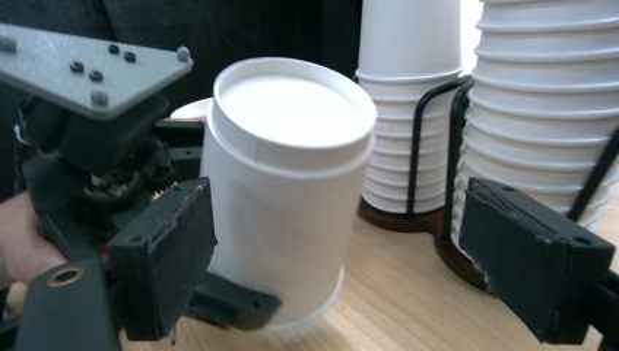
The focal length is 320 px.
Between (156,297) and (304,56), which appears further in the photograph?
(304,56)

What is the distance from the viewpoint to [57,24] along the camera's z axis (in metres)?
0.904

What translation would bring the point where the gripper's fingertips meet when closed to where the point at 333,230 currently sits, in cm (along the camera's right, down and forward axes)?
(0.1, 1.6, 1.6)

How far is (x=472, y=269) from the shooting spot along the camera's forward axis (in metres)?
0.228

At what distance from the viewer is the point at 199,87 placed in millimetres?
1199

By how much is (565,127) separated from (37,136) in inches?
9.53

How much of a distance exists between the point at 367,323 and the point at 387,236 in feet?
0.299

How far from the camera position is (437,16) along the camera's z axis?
21.9cm

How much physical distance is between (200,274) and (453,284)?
208 millimetres

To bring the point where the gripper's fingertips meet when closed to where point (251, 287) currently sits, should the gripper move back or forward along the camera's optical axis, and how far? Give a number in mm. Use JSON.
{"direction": "forward", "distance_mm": 27}

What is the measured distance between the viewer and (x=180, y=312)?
0.074 metres

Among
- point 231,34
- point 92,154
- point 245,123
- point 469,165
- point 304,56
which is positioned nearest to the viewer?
point 245,123

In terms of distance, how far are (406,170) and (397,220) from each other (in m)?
0.050

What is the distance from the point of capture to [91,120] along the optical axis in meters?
0.119

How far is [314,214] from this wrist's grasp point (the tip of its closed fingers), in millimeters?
11

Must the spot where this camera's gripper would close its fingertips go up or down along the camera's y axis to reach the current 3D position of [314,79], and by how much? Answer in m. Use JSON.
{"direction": "up", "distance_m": 0.046}

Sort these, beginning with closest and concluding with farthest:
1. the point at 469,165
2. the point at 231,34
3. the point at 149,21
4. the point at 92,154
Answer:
the point at 92,154
the point at 469,165
the point at 149,21
the point at 231,34

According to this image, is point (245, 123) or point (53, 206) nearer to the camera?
point (245, 123)

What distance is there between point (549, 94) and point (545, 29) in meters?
0.031

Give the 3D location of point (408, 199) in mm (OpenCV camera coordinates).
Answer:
(85, 21, 274)

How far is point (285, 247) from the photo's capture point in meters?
0.125

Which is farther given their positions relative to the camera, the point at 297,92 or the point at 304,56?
the point at 304,56

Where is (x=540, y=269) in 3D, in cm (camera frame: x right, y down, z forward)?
(4.9, 2.0, 6.7)

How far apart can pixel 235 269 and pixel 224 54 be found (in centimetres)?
121.4

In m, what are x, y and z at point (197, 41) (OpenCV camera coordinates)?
(-0.400, -0.479, 1.137)

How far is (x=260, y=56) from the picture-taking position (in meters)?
1.287

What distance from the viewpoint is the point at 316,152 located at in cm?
10.2
